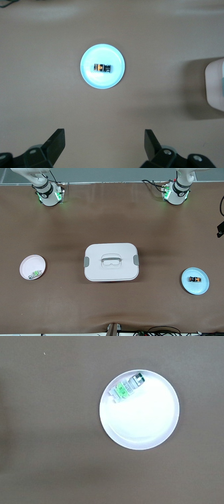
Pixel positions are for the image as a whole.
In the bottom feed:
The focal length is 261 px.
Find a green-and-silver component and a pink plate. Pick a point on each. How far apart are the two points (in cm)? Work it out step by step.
Green-and-silver component: at (127, 387), depth ≈ 58.1 cm
Pink plate: at (144, 424), depth ≈ 61.9 cm
Gap in the image plane ≈ 9.0 cm
Depth gap = 61.9 − 58.1 = 3.8 cm
Distance = √(gap in the image plane² + depth gap²) = √(9.0² + 3.8²) = 9.8 cm
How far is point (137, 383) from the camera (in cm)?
58.4
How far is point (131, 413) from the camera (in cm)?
61.6
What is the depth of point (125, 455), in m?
0.63
